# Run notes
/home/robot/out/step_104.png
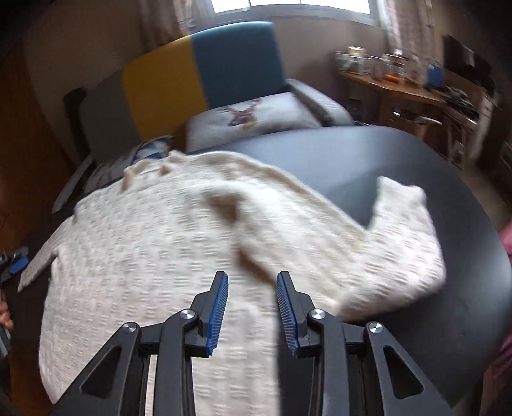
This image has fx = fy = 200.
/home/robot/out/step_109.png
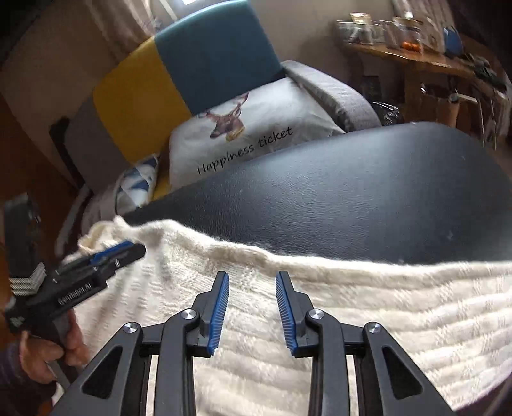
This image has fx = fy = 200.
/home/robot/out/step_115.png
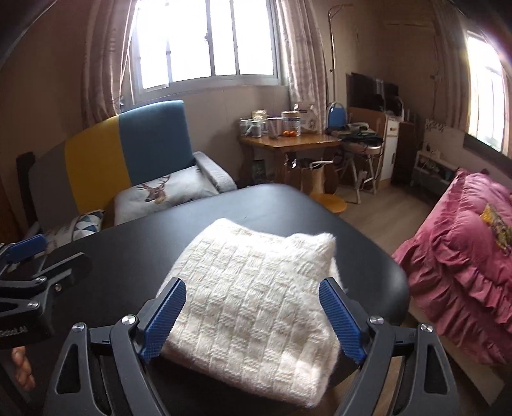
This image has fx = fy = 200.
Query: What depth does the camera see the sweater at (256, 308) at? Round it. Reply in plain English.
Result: 0.20 m, roughly.
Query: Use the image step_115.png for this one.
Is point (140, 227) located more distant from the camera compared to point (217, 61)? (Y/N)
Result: N
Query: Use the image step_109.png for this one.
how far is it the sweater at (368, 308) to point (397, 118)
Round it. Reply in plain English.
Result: Looks like 0.88 m.
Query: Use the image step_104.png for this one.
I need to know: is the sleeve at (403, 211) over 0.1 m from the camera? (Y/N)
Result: Y
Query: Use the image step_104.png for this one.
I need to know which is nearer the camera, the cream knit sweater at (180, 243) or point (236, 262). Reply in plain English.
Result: Point (236, 262), it seems.
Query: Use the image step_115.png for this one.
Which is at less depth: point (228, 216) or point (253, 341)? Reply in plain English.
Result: Point (253, 341).
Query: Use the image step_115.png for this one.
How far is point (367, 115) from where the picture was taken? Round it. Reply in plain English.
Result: 1.43 m.
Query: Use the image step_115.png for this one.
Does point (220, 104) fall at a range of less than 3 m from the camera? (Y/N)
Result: Y
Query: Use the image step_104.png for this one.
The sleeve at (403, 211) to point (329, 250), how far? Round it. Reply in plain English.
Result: Just about 0.12 m.
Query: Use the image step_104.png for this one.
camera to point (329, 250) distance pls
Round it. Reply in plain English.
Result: I'd estimate 0.19 m.
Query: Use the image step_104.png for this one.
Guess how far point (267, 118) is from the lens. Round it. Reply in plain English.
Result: Maybe 0.63 m.
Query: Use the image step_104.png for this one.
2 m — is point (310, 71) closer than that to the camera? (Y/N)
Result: Y
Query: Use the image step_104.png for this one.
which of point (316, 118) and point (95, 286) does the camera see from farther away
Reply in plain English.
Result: Probably point (316, 118).
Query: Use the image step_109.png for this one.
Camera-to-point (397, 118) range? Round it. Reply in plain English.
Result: Point (397, 118) sits about 0.58 m away.
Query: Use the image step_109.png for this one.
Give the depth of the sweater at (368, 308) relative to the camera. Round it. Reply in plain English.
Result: The camera is 0.11 m from the sweater at (368, 308).
